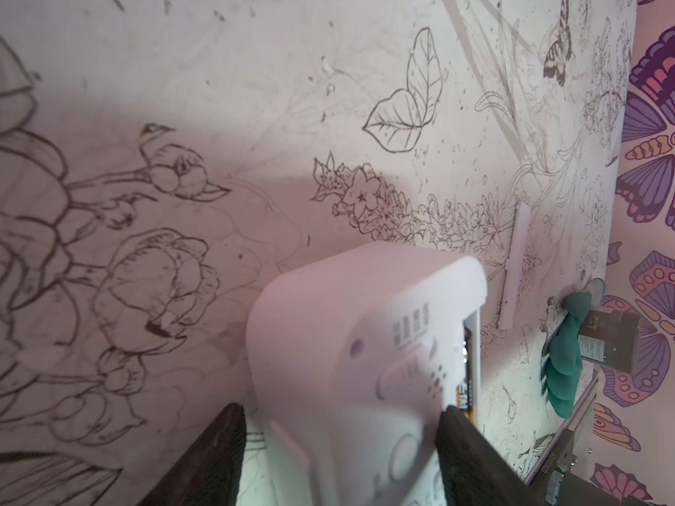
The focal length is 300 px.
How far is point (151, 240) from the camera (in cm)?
8.0
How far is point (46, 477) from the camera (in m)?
0.071
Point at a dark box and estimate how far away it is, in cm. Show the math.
Pixel: (611, 337)
Opposite edges: (604, 366), (615, 310)
Span in the image = sqrt((615 - 604)^2 + (366 - 310)^2) = 57 px
Physical span ≈ 6.5 cm
Depth = focal length * physical span / span in the image = 300 * 6.5 / 57 = 34.2 cm
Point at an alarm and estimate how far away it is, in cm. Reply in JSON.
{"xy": [345, 337], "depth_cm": 6.6}
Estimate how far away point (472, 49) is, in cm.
17.3
